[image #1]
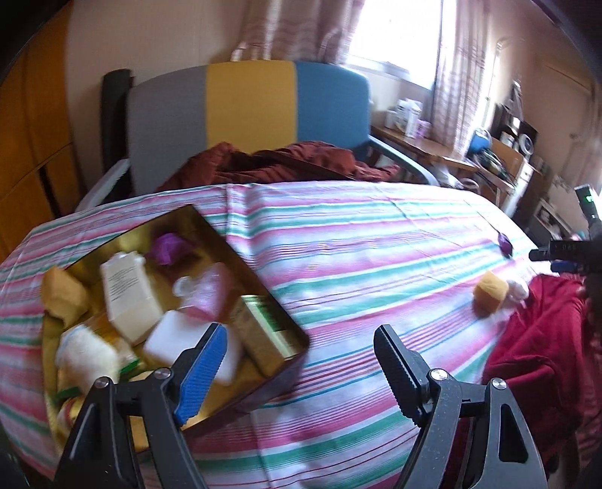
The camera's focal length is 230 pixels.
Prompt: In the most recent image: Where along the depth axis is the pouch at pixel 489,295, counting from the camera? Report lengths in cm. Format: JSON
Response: {"estimate_cm": 26.0}

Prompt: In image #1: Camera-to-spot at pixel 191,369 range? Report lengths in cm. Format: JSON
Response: {"estimate_cm": 7.5}

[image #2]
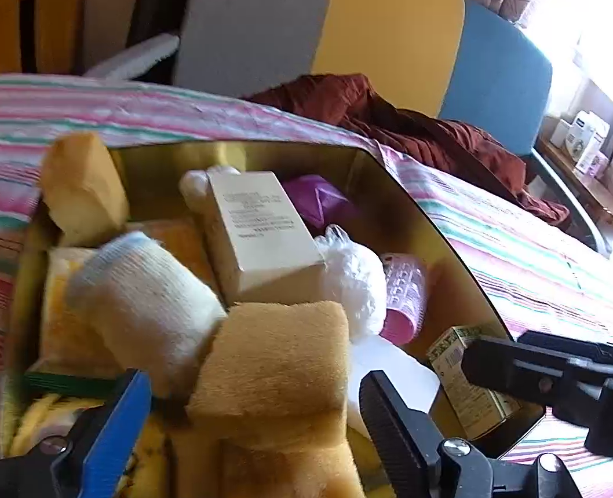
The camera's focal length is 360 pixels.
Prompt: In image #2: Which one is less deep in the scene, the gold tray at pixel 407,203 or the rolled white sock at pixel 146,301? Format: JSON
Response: {"estimate": "rolled white sock"}

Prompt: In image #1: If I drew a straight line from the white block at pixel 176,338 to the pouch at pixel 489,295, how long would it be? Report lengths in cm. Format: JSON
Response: {"estimate_cm": 41.0}

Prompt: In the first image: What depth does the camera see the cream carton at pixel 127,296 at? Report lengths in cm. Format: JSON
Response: {"estimate_cm": 18.7}

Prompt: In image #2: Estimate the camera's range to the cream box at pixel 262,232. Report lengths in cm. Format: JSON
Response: {"estimate_cm": 20.4}

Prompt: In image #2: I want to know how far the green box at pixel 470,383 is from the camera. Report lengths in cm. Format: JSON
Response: {"estimate_cm": 19.2}

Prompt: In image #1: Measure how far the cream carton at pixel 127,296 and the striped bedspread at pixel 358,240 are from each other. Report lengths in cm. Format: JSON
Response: {"estimate_cm": 33.1}

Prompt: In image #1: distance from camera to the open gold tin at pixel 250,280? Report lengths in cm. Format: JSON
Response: {"estimate_cm": 23.9}

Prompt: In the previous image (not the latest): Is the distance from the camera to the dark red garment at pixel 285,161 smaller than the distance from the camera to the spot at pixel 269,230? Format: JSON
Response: {"estimate": false}

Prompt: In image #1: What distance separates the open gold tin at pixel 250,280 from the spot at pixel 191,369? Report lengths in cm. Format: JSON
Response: {"estimate_cm": 16.6}

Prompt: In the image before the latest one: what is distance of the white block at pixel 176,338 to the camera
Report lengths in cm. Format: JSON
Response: {"estimate_cm": 19.4}

